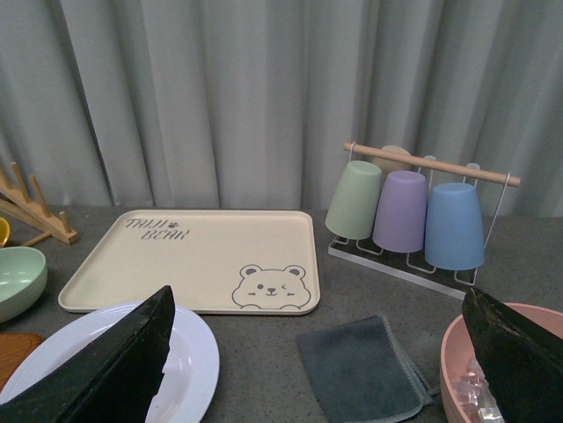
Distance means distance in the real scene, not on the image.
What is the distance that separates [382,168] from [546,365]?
1.654ft

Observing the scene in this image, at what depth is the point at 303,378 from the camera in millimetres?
402

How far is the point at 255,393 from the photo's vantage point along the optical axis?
38.7 cm

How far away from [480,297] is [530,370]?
0.02m

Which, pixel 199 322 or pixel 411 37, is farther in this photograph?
pixel 411 37

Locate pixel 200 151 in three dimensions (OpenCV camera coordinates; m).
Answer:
(-0.159, -0.126, 0.680)

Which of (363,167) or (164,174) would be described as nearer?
(363,167)

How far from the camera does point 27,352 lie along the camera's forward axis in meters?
0.42

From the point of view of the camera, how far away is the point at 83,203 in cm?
76.4

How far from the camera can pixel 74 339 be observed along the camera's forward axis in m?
0.42

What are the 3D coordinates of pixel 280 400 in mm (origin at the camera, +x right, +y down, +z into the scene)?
(-2, 201, 379)

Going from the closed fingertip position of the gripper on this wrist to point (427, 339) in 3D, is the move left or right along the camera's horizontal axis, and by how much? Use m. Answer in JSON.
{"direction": "right", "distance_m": 0.180}

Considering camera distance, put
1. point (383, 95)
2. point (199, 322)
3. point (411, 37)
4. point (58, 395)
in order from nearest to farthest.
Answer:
point (58, 395)
point (199, 322)
point (411, 37)
point (383, 95)

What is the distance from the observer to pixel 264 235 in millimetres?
661

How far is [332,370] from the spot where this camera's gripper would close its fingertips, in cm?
34.4

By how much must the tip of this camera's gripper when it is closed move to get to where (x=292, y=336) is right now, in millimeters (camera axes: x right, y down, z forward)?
(6, 134, 356)

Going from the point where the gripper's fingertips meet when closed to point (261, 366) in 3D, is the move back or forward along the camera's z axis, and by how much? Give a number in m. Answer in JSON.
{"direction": "forward", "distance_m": 0.316}

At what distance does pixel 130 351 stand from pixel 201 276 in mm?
502

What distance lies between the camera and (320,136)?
2.274ft

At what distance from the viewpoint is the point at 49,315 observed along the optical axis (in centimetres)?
49.3

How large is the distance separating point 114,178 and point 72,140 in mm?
103

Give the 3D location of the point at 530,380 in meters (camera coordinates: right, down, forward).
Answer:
(0.055, 0.036, 0.076)

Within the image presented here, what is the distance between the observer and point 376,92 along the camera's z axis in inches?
26.35

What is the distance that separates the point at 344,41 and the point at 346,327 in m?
0.46

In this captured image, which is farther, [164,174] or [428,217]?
[164,174]

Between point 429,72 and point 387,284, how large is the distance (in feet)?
1.31

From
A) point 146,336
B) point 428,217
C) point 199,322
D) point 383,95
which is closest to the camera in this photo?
point 146,336
